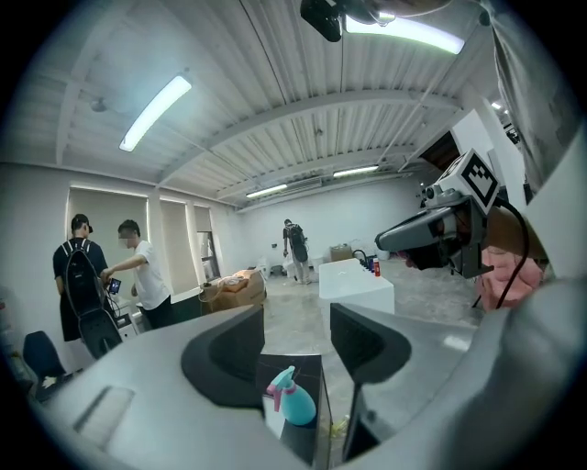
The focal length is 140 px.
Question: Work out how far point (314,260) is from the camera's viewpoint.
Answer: Approx. 4.02 m

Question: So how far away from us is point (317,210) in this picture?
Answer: Approx. 4.41 m

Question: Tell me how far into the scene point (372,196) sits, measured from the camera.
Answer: Approx. 4.03 m

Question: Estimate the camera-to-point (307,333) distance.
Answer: Approx. 1.48 m

